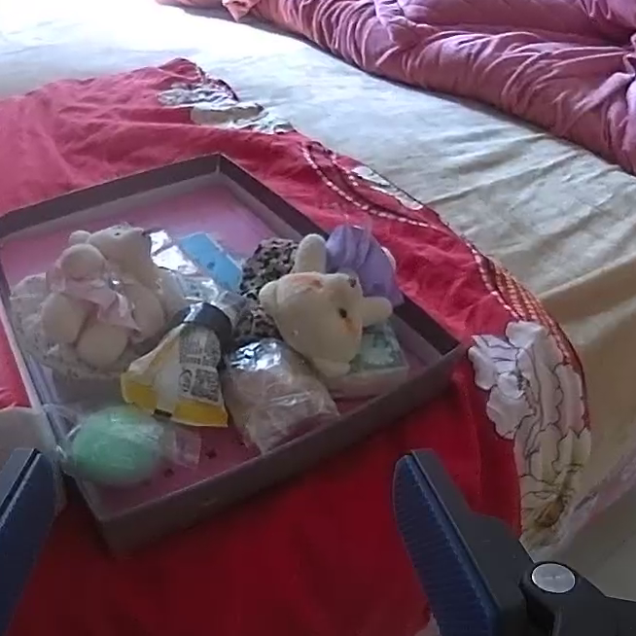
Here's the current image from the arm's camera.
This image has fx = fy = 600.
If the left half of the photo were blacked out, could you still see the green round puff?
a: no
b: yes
a
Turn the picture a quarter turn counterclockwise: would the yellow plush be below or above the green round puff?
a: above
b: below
a
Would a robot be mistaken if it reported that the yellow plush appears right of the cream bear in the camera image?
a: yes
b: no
b
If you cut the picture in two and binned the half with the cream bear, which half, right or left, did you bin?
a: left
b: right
a
